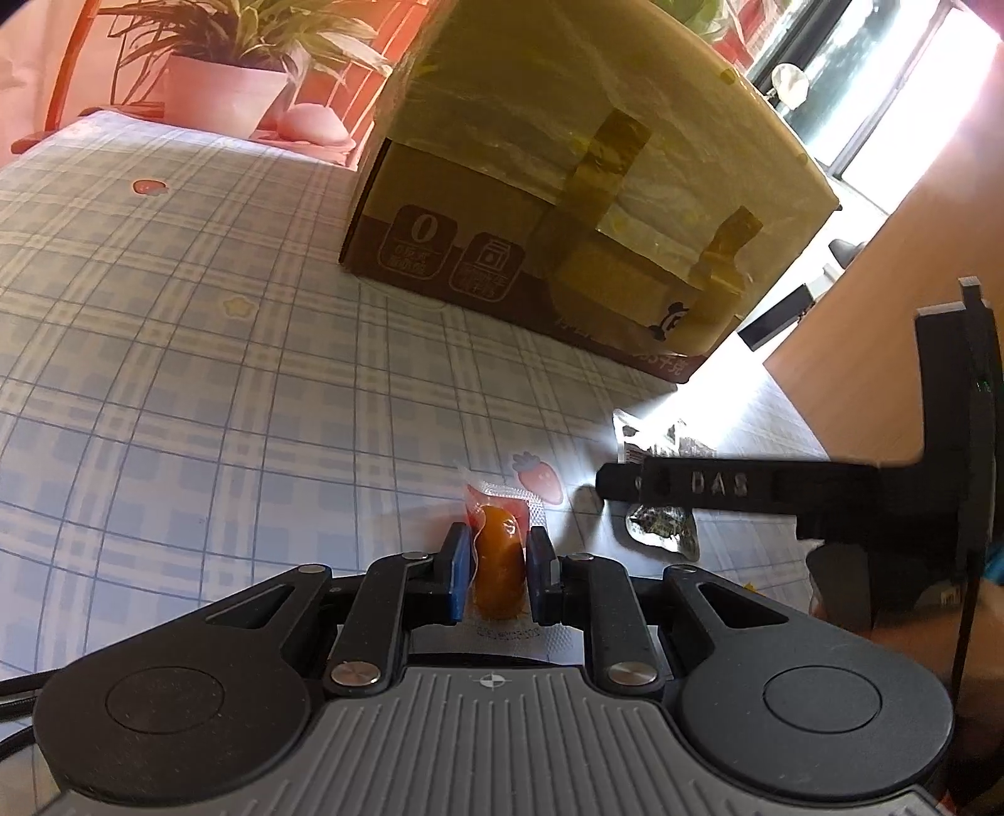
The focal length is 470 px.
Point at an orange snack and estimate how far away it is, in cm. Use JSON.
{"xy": [500, 579], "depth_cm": 14.1}
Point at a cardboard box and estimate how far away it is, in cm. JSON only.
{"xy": [531, 194], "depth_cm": 22.9}
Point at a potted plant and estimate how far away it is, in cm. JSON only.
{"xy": [235, 69], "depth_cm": 31.9}
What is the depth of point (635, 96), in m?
0.190
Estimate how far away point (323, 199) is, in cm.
30.3
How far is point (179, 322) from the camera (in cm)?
16.8
